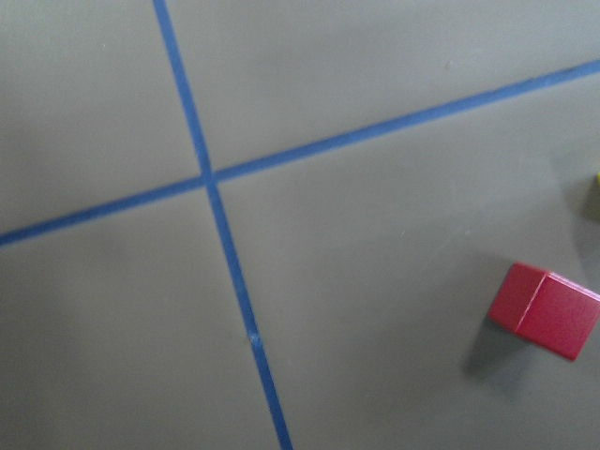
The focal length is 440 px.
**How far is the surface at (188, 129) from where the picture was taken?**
347 millimetres.

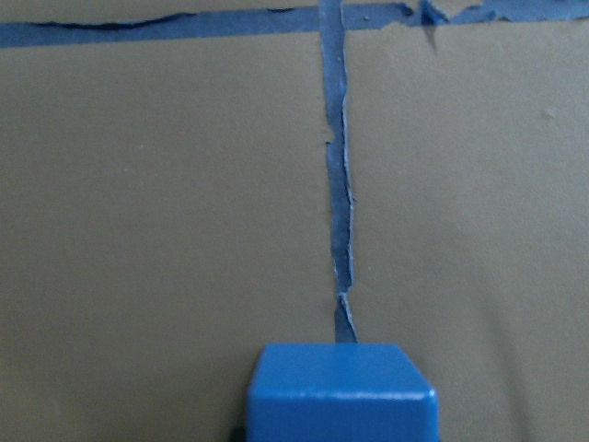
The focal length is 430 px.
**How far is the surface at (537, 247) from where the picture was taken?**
160 millimetres.

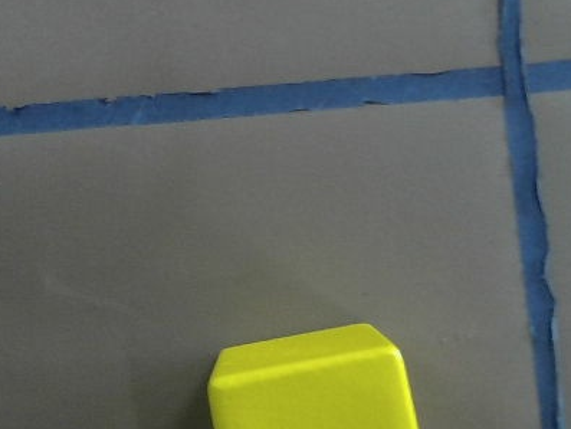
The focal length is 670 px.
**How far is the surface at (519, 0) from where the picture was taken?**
223 millimetres.

